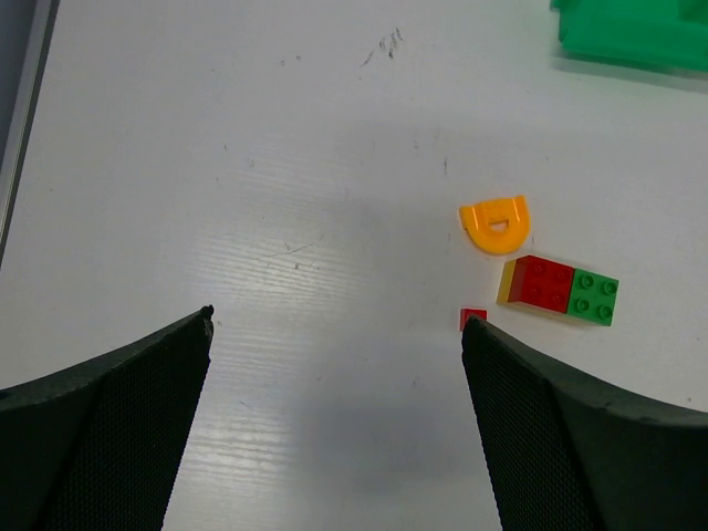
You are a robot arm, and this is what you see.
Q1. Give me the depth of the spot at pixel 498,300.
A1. about 31.2 cm

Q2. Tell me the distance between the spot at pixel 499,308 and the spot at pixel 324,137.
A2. about 17.9 cm

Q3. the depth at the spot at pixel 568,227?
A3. about 32.6 cm

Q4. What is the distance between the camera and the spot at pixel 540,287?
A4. about 27.9 cm

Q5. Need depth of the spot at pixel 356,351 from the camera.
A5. about 30.4 cm

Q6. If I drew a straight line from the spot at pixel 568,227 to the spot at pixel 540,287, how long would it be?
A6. about 7.7 cm

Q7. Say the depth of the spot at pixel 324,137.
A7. about 32.1 cm

